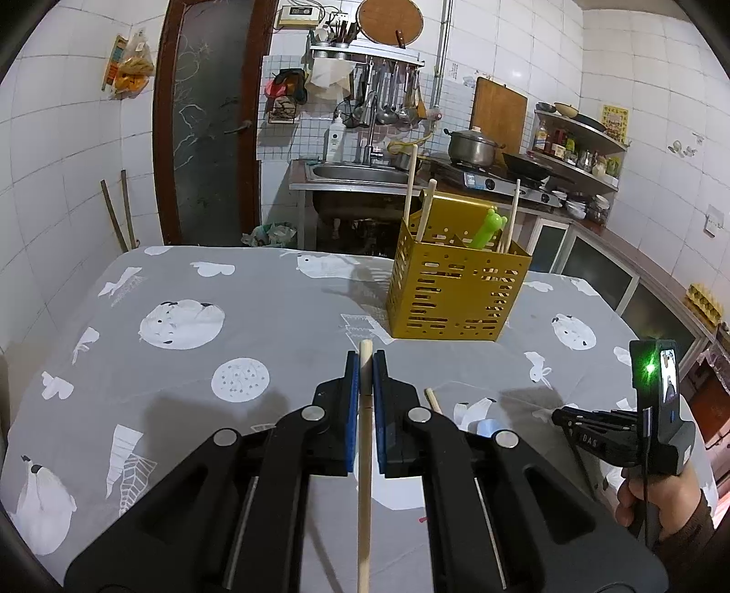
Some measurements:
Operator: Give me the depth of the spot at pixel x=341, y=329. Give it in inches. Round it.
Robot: 13 inches
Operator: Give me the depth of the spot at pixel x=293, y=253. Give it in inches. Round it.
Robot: 18 inches
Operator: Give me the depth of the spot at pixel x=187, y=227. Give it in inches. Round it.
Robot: 56 inches
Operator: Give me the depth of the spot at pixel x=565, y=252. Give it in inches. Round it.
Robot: 53 inches
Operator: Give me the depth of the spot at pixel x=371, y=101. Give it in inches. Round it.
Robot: 47 inches
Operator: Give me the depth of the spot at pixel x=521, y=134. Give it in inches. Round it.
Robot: 58 inches
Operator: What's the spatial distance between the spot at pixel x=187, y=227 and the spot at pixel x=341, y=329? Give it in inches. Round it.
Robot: 61 inches
